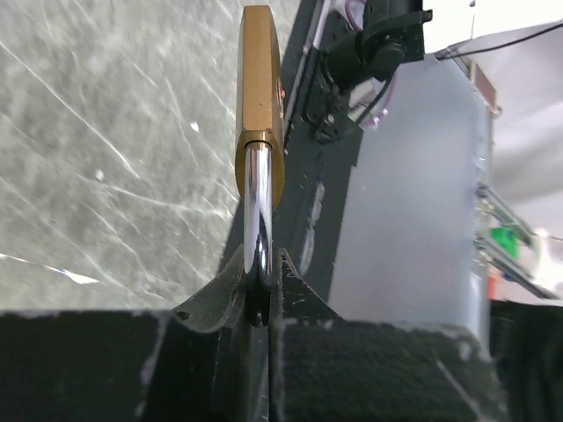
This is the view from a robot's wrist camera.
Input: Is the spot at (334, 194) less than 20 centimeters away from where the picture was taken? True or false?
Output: False
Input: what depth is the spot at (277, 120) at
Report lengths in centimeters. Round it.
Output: 11 centimeters
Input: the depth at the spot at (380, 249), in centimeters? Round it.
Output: 51 centimeters
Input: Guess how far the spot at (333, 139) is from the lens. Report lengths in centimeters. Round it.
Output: 47 centimeters
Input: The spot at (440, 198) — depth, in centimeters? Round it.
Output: 64 centimeters
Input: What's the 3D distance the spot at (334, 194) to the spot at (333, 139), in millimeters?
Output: 76 millimeters
